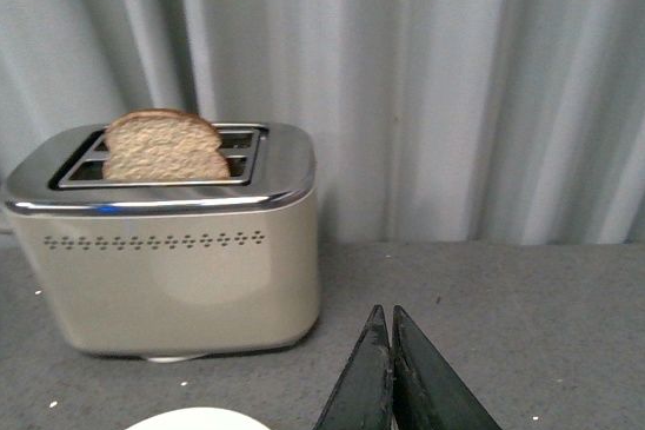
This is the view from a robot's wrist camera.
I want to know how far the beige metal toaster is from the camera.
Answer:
382 millimeters
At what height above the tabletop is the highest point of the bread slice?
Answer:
225 millimeters
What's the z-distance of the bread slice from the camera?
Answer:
381 millimeters
